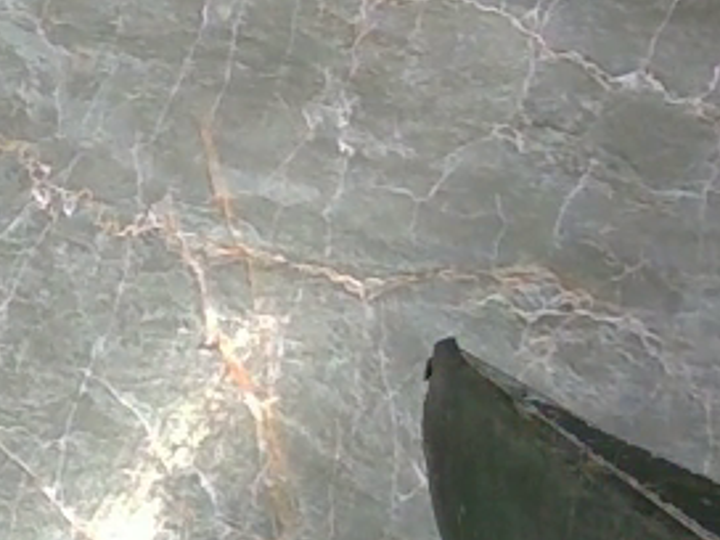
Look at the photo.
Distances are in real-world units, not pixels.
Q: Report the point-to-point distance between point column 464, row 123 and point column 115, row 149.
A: approximately 69 millimeters
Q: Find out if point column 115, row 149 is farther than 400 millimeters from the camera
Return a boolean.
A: false
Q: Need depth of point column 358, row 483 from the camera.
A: approximately 204 millimeters
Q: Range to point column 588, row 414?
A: approximately 200 millimeters
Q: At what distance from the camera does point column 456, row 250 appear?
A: approximately 211 millimeters
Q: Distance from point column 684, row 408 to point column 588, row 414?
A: approximately 14 millimeters
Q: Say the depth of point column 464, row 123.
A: approximately 216 millimeters
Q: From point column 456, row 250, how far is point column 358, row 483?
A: approximately 44 millimeters
